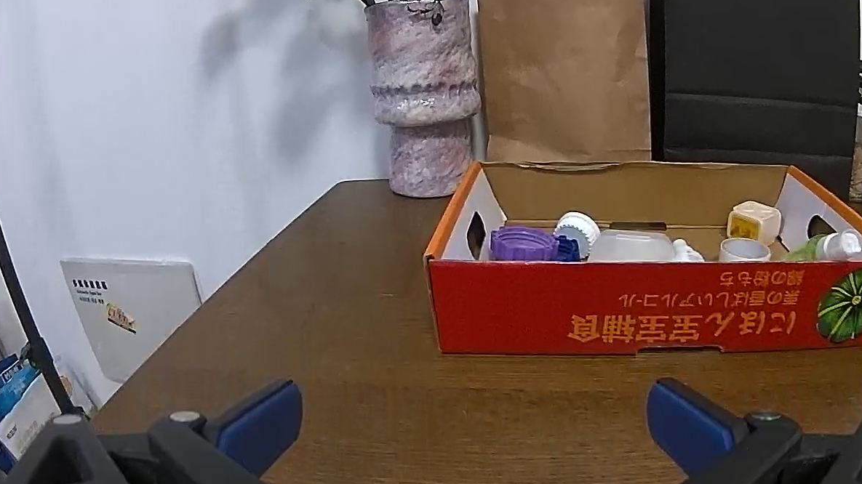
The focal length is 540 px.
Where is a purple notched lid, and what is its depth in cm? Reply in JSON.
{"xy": [525, 245], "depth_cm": 42.4}
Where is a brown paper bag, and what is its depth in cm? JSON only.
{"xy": [561, 41], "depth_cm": 61.6}
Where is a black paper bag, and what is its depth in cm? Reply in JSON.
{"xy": [752, 15], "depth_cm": 51.9}
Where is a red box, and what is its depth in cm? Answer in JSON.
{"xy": [493, 307], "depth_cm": 34.2}
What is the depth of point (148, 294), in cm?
96.1
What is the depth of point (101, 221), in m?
0.92
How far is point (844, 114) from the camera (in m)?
0.53
